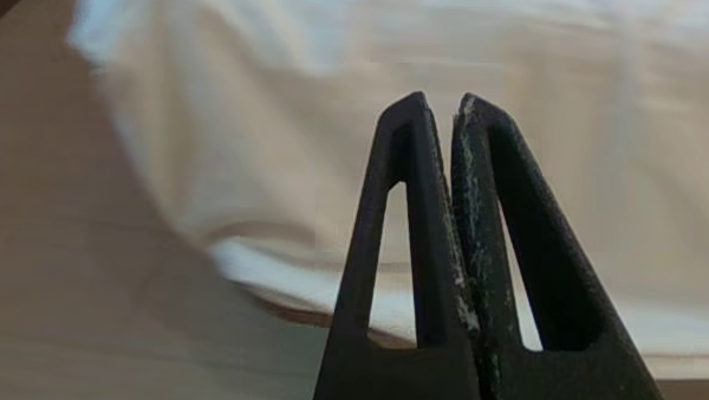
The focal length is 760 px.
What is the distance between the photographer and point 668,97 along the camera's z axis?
1.438 ft

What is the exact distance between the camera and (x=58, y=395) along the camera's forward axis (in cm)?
90.1

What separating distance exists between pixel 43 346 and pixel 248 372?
25.6 cm

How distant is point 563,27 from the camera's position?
43.7cm

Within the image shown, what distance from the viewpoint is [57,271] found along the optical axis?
1.037 m

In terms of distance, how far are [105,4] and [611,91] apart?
33.5 centimetres

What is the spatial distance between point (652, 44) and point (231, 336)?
0.660 metres

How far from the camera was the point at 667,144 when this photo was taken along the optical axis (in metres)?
0.455

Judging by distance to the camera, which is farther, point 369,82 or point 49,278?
point 49,278

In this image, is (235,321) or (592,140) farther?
(235,321)

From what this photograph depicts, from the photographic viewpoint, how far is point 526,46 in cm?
44.7

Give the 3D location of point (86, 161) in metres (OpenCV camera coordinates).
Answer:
(-0.412, -0.061, 1.201)

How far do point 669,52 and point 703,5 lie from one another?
0.110ft

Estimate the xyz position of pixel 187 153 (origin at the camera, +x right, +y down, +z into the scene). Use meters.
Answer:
(-0.120, -0.034, 0.559)

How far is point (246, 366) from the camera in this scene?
0.916m

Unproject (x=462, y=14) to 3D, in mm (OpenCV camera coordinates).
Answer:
(65, -111, 452)

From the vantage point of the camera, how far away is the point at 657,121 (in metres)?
0.448

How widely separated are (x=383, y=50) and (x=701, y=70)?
188mm

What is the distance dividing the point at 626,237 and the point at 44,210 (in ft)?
2.893

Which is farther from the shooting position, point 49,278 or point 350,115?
point 49,278

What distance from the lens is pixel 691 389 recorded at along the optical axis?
0.656 m
